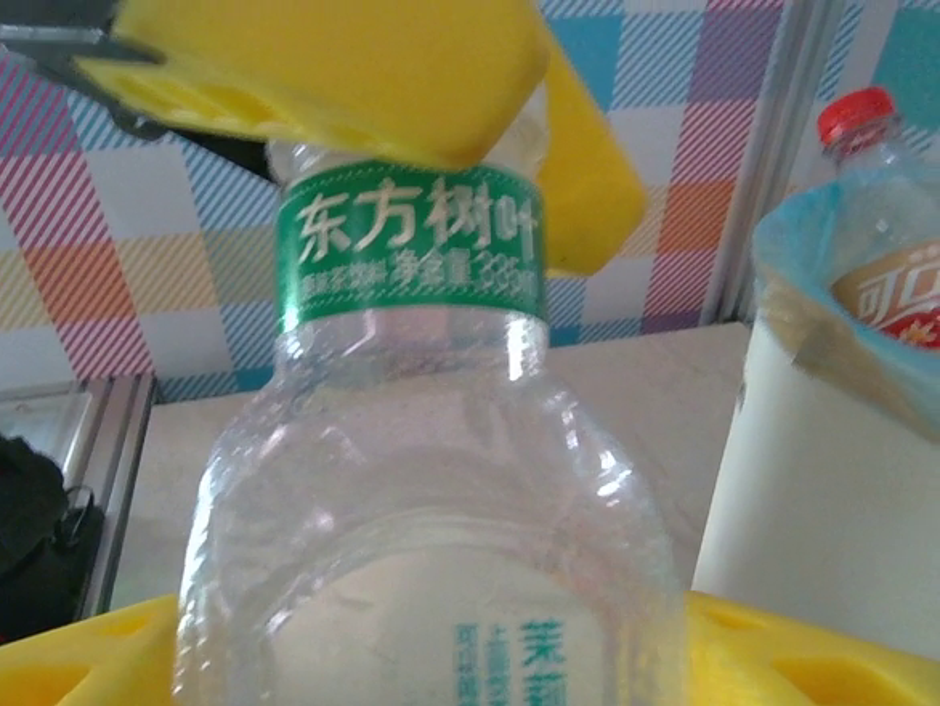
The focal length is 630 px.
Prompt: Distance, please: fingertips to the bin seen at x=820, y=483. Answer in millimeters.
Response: 186 millimeters

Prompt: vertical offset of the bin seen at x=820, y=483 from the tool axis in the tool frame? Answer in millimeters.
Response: down: 53 millimeters

